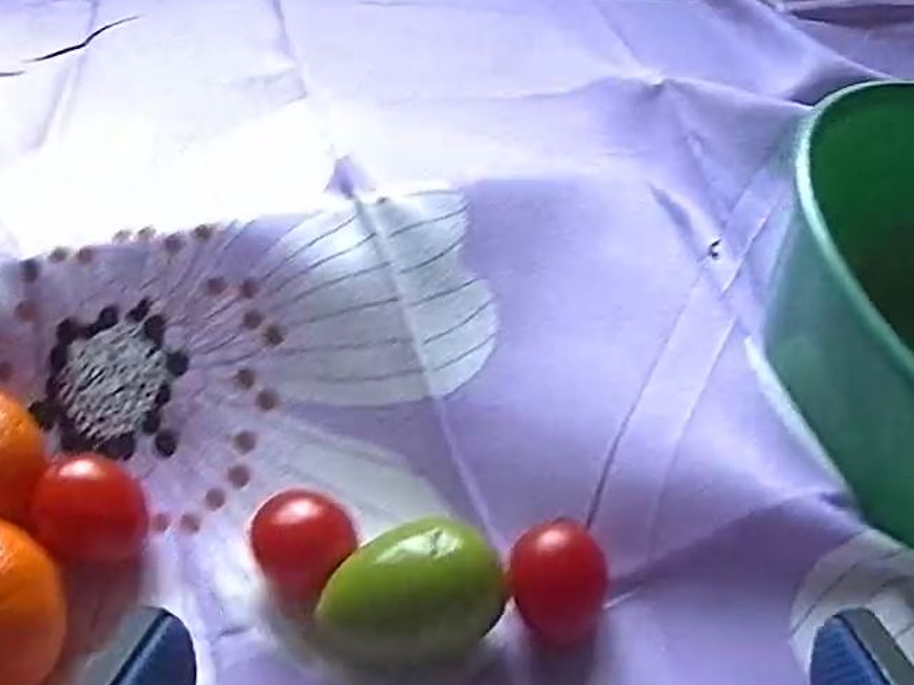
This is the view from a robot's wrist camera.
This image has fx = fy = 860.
If the arm is centered on the green tomato at 412,594 and needs to be centered on the red tomato at 561,575, does it move right or left in the camera view?
A. left
B. right
B.
Seen from the camera, does reaching the green tomato at 412,594 from its left put the hand between the red tomato at 561,575 and the green tomato at 412,594?
A. no
B. yes
A.
